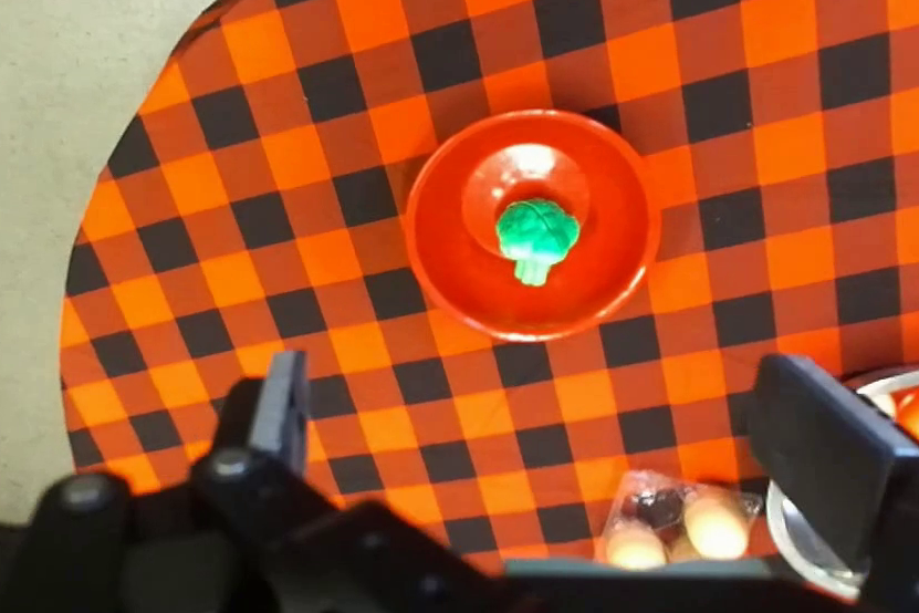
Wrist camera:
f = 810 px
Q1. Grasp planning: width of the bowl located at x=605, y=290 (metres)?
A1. 0.162 m

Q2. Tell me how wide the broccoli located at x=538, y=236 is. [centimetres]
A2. 5.1 cm

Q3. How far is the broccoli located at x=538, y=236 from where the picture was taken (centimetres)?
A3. 53.8 cm

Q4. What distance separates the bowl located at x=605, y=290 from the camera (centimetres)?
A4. 55.7 cm

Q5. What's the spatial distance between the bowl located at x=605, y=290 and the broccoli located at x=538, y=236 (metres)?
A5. 0.065 m

